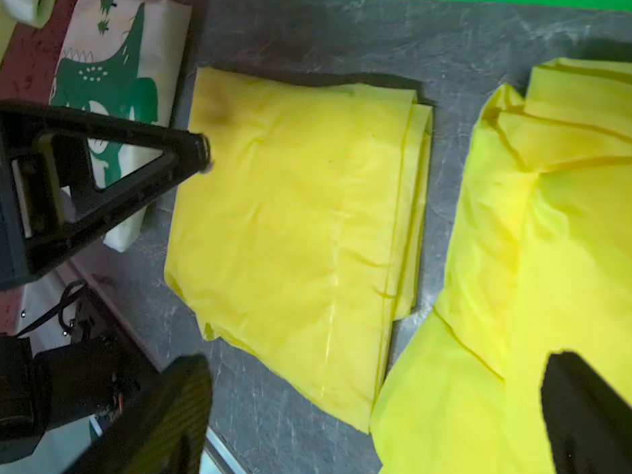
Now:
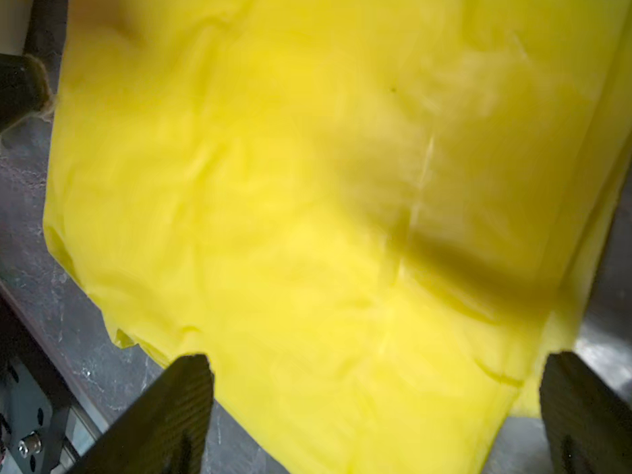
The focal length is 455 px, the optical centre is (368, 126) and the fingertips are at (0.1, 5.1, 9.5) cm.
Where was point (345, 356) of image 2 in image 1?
[318, 305]
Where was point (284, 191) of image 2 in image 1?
[289, 220]
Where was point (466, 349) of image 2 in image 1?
[369, 285]
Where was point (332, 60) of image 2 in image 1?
[305, 151]
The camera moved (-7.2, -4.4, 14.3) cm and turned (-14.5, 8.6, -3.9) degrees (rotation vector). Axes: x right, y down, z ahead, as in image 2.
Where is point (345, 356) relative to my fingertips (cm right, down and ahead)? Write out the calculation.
In image 1: (318, 305)
Lens distortion: small
With the camera's turn undone = (318, 305) rotated by (14.5, -8.6, 3.9) degrees = (244, 179)
Shift in y = 179 − 356 = -177 px
Pixels from centre = 179 − 126 = 53 px
Depth = (focal length × move down − pixels from centre × move ahead) / shift = (455 × (-4.4) − 53 × 14.3) / (-177) = (-2002 − 757.9) / (-177) = -2759.9 / (-177) = 15.6 cm
Right of the camera ≈ -0.8 cm
Down from the camera ≈ 7.4 cm
From the fingertips = (right, down, depth) − fingertips = (-0.8, 7.4, 15.6) − (0.1, 5.1, 9.5) = (-0.9, 2.3, 6.1) cm
Would the fingertips close on that exact spot? no
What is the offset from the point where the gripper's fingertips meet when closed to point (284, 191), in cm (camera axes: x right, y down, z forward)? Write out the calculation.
In image 1: (289, 220)
Lens distortion: small, but non-square pixels can throw off triangulation
Depth by eye ≈ 15.8 cm
Right of the camera ≈ -2.9 cm
Down from the camera ≈ 2.1 cm
From the fingertips = (right, down, depth) − fingertips = (-2.9, 2.1, 15.8) − (0.1, 5.1, 9.5) = (-3.0, -3.0, 6.3) cm
Would the fingertips close on that exact spot? no
